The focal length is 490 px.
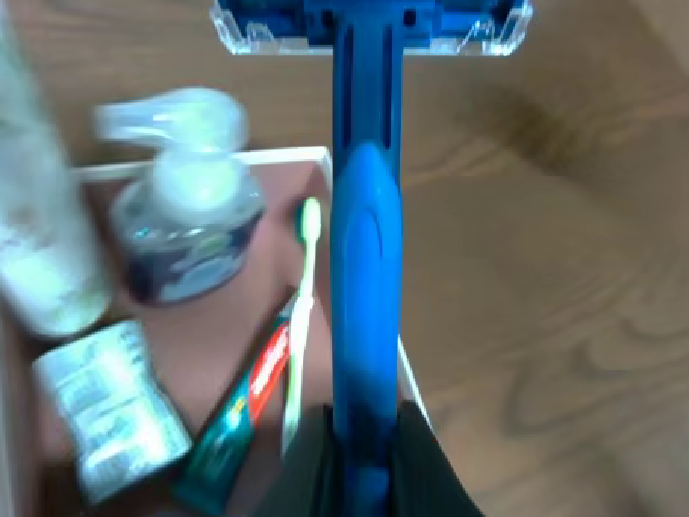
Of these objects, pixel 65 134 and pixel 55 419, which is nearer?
pixel 55 419

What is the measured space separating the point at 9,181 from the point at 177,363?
7.27 inches

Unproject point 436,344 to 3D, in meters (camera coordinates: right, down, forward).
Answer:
(0.073, 0.068, 0.388)

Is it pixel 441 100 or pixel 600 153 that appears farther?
pixel 600 153

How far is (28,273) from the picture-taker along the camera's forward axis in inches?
8.11

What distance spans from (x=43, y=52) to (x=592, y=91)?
23.16 inches

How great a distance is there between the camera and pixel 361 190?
6.7cm

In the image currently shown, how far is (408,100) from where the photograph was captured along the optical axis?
49.0cm

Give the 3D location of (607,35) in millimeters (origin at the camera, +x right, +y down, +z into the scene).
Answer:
(366, -309, 669)

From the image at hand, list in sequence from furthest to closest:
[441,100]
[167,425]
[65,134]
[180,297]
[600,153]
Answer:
[600,153], [441,100], [65,134], [180,297], [167,425]

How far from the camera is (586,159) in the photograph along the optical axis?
541mm

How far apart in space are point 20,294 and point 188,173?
0.312ft

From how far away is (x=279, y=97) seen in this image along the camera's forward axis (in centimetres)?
44.0

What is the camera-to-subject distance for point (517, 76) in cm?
56.3

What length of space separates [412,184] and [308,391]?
212 mm

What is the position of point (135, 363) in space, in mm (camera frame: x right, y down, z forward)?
(-120, 60, 283)

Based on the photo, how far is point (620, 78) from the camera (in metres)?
0.635

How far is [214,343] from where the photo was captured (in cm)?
33.2

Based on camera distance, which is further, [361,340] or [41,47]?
[41,47]

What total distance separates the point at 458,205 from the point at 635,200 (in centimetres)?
23.6

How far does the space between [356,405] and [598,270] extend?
475 mm

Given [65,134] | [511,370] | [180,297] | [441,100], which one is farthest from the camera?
[441,100]

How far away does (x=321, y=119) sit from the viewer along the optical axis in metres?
0.445
